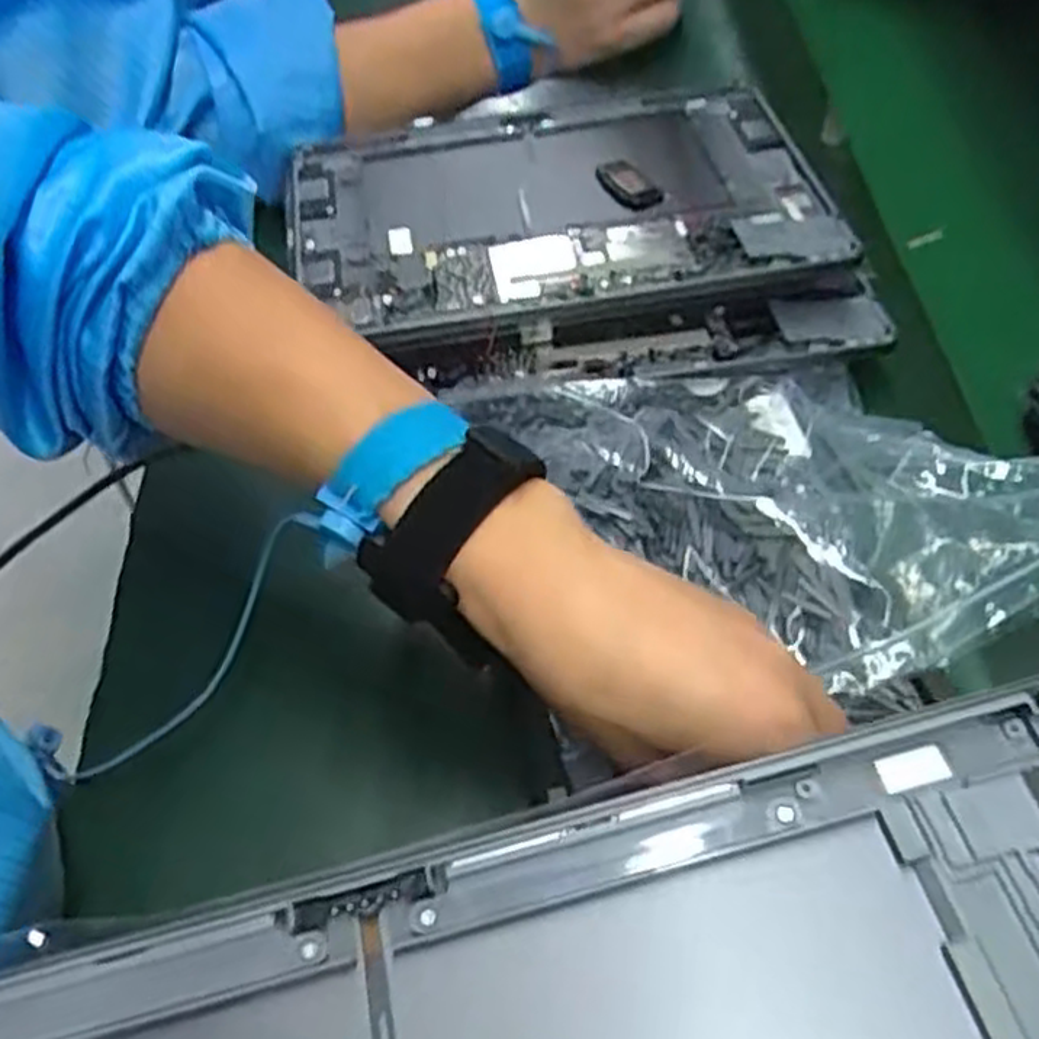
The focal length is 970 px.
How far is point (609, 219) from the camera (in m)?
0.468
